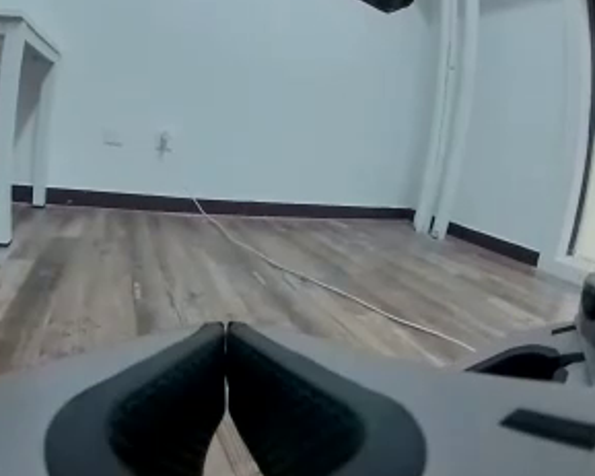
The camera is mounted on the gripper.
How far does the spot at 155,130 lie from the point of view of this shot (mm)? Answer: Depth: 1365 mm.
Does the gap between the lens and the spot at 64,81 exceed 570 mm? (Y/N) Answer: Y
What's the additional depth of the spot at 215,186 compared with the spot at 75,170 (mm)? Answer: The spot at 215,186 is farther by 408 mm.
Is it the case that the spot at 307,382 lies farther from the camera than the spot at 118,89? (Y/N) Answer: N
